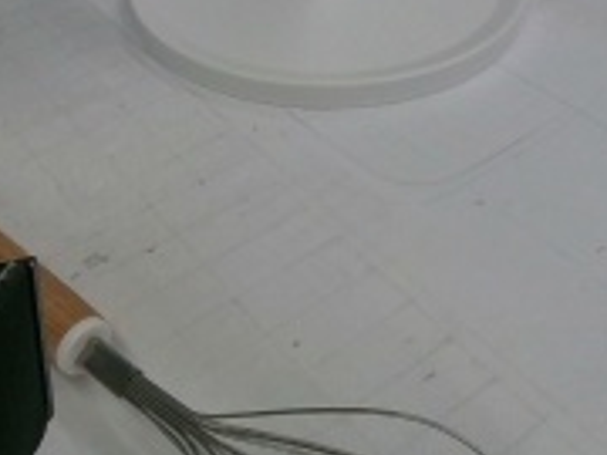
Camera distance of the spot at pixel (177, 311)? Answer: Estimated at 25.1 cm.
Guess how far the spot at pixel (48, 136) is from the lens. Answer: Its depth is about 31.9 cm.
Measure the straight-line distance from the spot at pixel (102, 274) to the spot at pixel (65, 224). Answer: Straight line: 3.2 cm.
